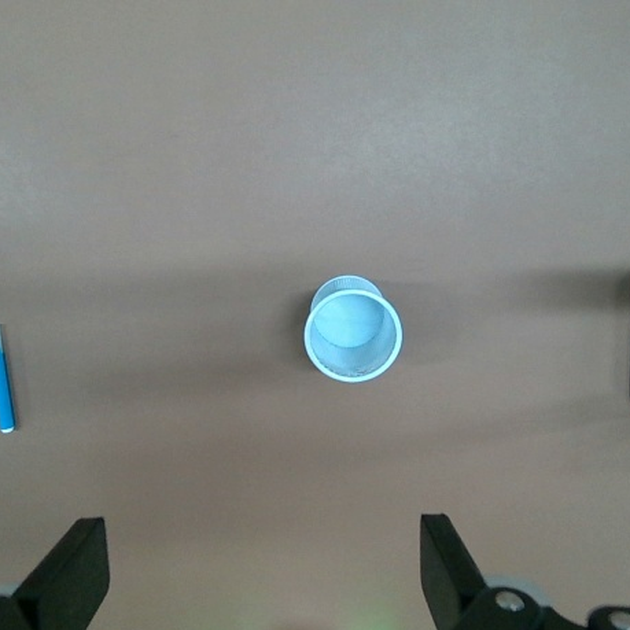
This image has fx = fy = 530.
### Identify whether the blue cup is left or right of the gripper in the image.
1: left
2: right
2

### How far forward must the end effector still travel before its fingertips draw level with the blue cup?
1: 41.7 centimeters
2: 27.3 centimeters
1

